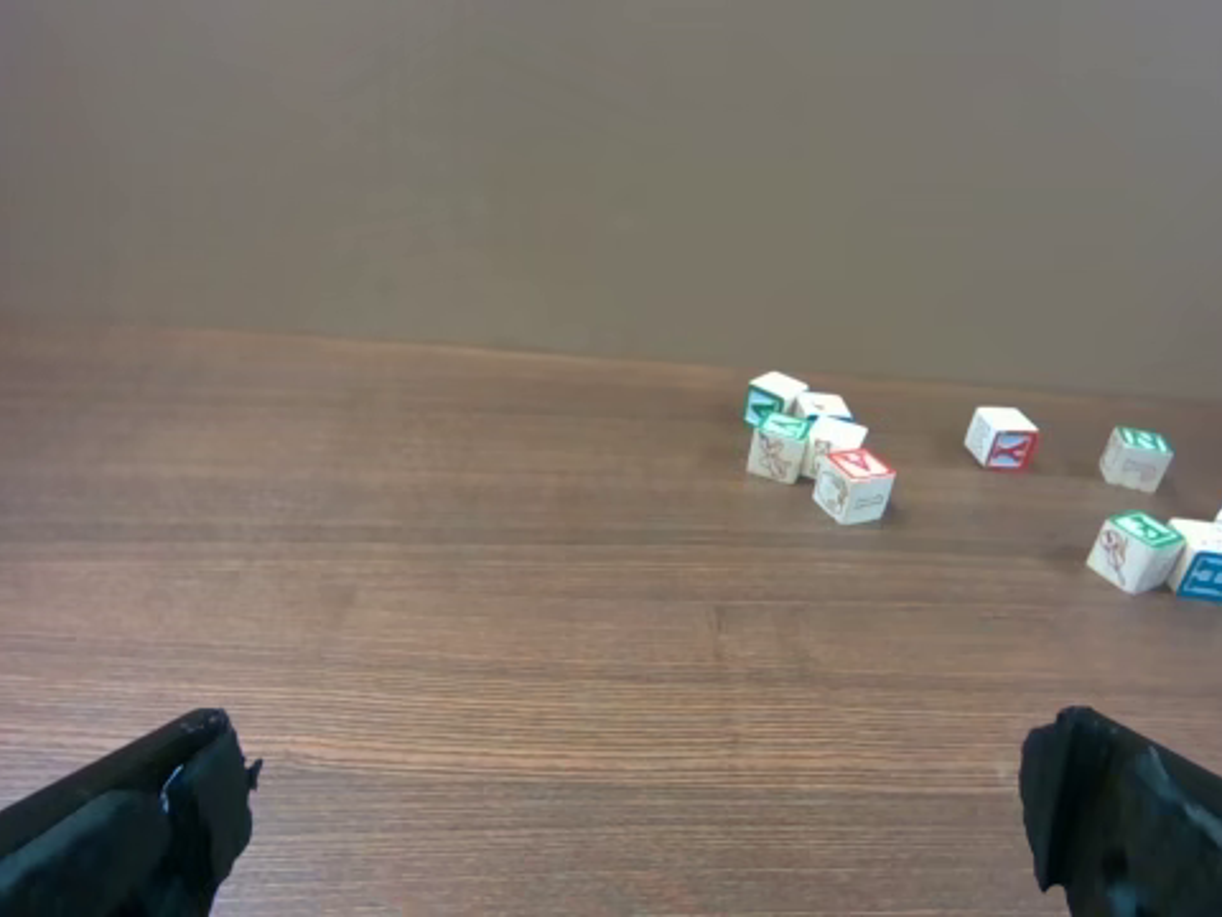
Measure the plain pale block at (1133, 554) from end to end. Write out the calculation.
Actual span ≈ 4.0 cm
Endpoints: (1118, 586), (1152, 518)
Apparent span = √((1152 - 1118)² + (586 - 518)²) = 76 px
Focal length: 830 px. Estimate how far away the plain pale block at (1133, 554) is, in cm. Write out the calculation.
Depth = focal length × actual span / apparent span = 830 × 4.0 / 76 = 43.7 cm
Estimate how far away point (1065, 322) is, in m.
0.631
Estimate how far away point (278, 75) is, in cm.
52.1
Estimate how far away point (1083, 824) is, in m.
0.090
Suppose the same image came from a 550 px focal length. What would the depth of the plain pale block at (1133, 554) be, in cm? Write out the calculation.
Depth = focal length × actual span / apparent span = 550 × 4.0 / 76 = 28.9 cm
